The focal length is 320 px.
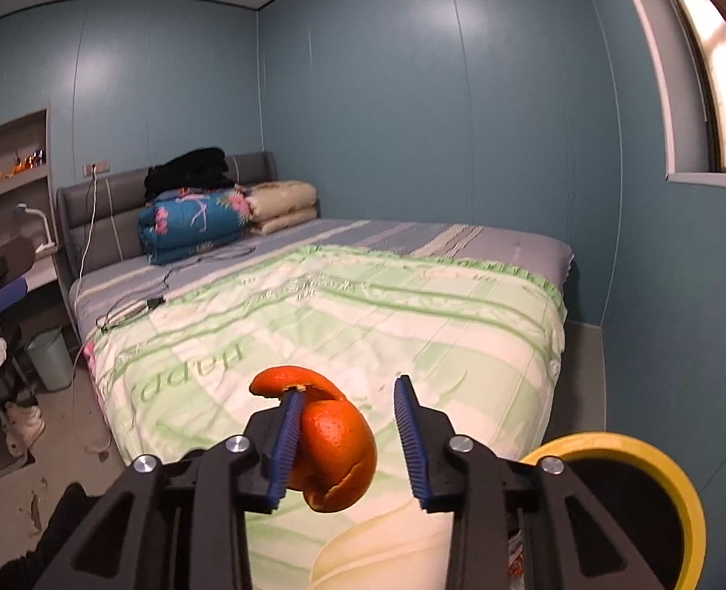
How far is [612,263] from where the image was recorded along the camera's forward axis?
128.4 cm

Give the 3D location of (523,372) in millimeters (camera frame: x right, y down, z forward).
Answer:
(249, 118, 430)

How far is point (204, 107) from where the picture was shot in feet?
6.378

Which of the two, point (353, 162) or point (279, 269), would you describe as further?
point (353, 162)

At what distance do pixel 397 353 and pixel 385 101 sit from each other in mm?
1831

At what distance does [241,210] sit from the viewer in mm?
1720

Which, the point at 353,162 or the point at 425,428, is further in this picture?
the point at 353,162

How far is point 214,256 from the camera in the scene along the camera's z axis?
58.73 inches

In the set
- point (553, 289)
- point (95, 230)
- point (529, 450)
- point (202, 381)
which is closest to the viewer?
point (529, 450)

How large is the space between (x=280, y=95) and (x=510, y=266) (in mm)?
2364

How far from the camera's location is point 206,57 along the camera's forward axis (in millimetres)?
1790

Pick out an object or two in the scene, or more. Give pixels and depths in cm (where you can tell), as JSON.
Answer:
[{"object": "orange peel", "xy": [338, 447], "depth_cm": 9.9}, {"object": "green quilt", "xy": [402, 330], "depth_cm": 58.4}, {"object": "yellow-rimmed bin", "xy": [677, 478]}]

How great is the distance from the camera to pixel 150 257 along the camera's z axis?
1535mm

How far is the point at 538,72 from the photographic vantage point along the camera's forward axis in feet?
3.778

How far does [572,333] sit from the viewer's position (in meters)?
1.417

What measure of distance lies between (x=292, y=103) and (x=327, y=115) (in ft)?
1.356

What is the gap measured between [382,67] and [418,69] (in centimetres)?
26.5

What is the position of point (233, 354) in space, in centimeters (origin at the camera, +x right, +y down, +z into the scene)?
(-24.5, 11.3, 55.1)
